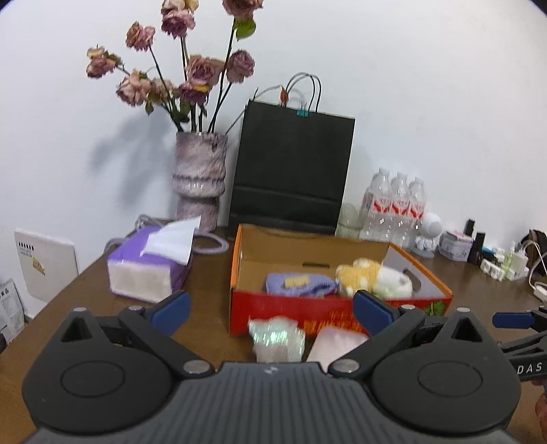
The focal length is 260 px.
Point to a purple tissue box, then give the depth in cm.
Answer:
[150, 263], 30.1 cm

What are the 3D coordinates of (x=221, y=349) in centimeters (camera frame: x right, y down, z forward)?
(-5.9, 13.8, 26.7)

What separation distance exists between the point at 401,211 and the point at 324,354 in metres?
0.56

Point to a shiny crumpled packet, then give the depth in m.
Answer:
(277, 336), 0.233 m

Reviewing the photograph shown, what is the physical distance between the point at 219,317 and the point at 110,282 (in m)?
0.17

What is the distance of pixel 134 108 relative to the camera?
0.59m

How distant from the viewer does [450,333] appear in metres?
0.07

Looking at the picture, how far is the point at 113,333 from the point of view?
7.8 centimetres

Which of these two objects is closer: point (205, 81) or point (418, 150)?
point (205, 81)

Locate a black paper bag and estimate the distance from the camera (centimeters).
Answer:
(291,174), 56.1 centimeters

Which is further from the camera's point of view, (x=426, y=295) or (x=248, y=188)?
(x=248, y=188)

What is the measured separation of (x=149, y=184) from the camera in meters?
0.66

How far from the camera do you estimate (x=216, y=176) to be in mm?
562

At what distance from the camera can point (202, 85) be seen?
40.9cm

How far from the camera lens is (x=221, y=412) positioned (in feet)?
0.14

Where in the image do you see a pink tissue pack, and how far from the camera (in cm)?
[337, 345], 24.2 cm

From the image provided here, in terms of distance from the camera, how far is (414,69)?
57.0 centimetres

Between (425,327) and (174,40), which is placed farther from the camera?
(174,40)

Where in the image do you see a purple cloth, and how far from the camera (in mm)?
(297, 285), 341 mm

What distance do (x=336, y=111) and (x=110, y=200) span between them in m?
0.71

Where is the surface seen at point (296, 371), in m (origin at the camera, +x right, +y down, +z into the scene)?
(0.006, 0.036, 0.058)

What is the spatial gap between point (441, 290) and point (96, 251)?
37.42 inches
